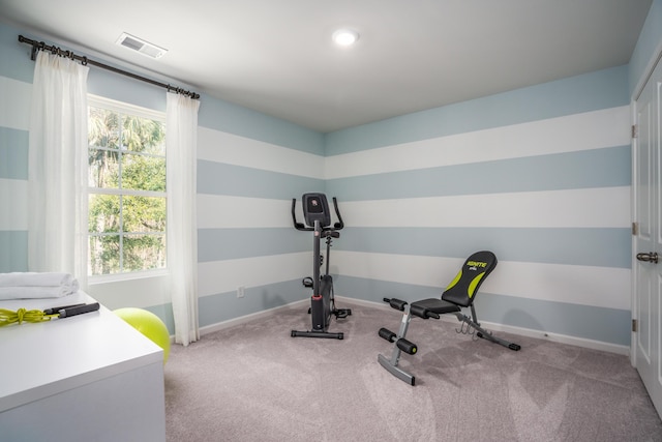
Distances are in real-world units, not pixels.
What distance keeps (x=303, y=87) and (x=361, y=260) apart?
2372 mm

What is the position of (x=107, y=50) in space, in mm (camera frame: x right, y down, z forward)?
(-1767, -1347, 2512)

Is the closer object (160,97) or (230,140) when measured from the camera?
(160,97)

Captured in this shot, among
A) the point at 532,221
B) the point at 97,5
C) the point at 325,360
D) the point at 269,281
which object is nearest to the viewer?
the point at 97,5

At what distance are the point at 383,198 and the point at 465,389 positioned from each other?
252cm

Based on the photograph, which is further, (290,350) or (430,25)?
(290,350)

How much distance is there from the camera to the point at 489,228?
341 centimetres

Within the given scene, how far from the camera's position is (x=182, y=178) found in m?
3.03

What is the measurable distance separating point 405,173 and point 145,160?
9.47 ft

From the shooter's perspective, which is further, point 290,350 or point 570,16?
point 290,350

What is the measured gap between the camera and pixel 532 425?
181 centimetres

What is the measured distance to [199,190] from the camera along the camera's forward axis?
10.8ft

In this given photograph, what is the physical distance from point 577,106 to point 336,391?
10.7ft

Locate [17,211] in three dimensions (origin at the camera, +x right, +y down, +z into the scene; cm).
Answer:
(-218, -6, 221)

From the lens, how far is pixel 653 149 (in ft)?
6.79

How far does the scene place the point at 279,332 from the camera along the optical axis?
11.0ft

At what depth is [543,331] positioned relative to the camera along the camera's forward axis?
3.10 meters

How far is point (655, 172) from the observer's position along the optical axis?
6.57ft

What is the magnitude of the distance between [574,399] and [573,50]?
8.43 ft

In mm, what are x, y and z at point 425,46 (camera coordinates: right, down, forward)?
(728, -1345, 2449)

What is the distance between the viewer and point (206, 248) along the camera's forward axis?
3.34 meters

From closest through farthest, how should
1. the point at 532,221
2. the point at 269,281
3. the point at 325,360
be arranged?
the point at 325,360
the point at 532,221
the point at 269,281

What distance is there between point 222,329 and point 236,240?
3.19 feet
